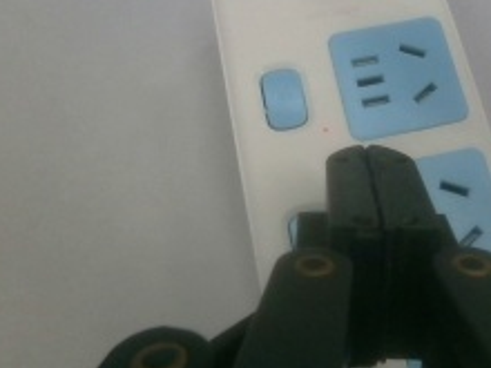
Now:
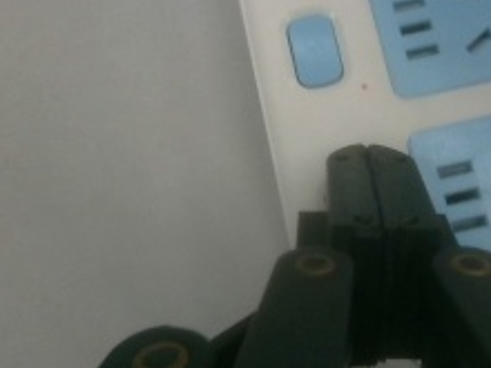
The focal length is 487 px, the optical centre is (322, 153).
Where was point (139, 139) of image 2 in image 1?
[140, 307]
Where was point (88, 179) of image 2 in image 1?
[87, 348]
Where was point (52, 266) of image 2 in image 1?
out of view
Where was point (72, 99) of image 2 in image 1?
[77, 264]
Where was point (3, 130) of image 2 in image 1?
[7, 295]
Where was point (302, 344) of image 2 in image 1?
on the gripper
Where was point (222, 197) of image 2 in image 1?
hidden
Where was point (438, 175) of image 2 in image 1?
hidden
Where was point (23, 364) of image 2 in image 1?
out of view
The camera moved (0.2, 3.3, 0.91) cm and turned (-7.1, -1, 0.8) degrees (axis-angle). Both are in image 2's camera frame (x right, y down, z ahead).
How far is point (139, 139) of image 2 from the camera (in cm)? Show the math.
Same point in image 1: (140, 307)
Lens distortion: small
Without the rotation = (140, 307) rotated by (7.1, 1, -0.8) degrees = (157, 244)
Shift in y = 244 − 139 = 105 px
Pixels from centre = 244 − 153 = 91 px
Depth = (focal length × move down − pixels from centre × move ahead) / shift = (487 × 3.3 − 91 × 0.91) / 105 = (1607.1 − 82.81) / 105 = 1524.29 / 105 = 14.5 cm
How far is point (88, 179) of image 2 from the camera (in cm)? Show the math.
Same point in image 1: (87, 348)
Lens distortion: small
Without the rotation = (87, 348) rotated by (7.1, 1, -0.8) degrees = (109, 283)
Shift in y = 283 − 179 = 104 px
Pixels from centre = 283 − 153 = 130 px
Depth = (focal length × move down − pixels from centre × move ahead) / shift = (487 × 3.3 − 130 × 0.91) / 104 = (1607.1 − 118.3) / 104 = 1488.8 / 104 = 14.3 cm
